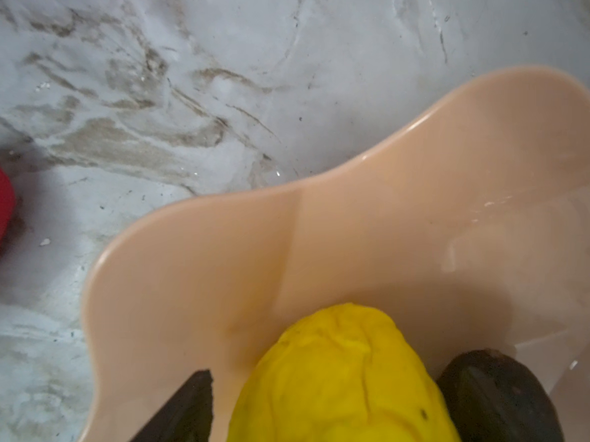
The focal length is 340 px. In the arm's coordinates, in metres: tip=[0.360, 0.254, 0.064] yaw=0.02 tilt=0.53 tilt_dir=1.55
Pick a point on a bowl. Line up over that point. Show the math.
Bowl: pixel (489, 226)
Spot straight below the gripper: (334, 387)
Gap right in the image: about 0.051 m
Gap up in the image: about 0.042 m
Image right, in the arm's axes = (cos(yaw), sin(yaw)) = (cos(0.02), sin(0.02)) = (1.000, 0.020)
Image up, in the arm's axes = (-sin(yaw), cos(yaw)) = (-0.020, 1.000)
Move = gap right * image right + gap up * image up = 0.051 * (1.000, 0.020) + 0.042 * (-0.020, 1.000) = (0.050, 0.043) m
Goal = tip + move = (0.360, 0.254) + (0.050, 0.043) = (0.410, 0.297) m
Length of the move = sqrt(0.050^2 + 0.043^2) = 0.066 m
Lined up before the move (within 0.02 m)? 0.066 >= 0.02, so no
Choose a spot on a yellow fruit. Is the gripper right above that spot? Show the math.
Yellow fruit: pixel (342, 427)
Spot straight below the gripper: (334, 387)
Gap right in the image: about 0.001 m
Gap up in the image: about 0.002 m
Image right, in the arm's axes = (cos(yaw), sin(yaw)) = (cos(0.02), sin(0.02)) = (1.000, 0.020)
Image up, in the arm's axes = (-sin(yaw), cos(yaw)) = (-0.020, 1.000)
Move = gap right * image right + gap up * image up = 0.001 * (1.000, 0.020) + 0.002 * (-0.020, 1.000) = (0.001, 0.002) m
Goal = tip + move = (0.360, 0.254) + (0.001, 0.002) = (0.361, 0.256) m
Length of the move = sqrt(0.001^2 + 0.002^2) = 0.002 m
Lined up (within 0.02 m)? 0.002 < 0.02, so yes
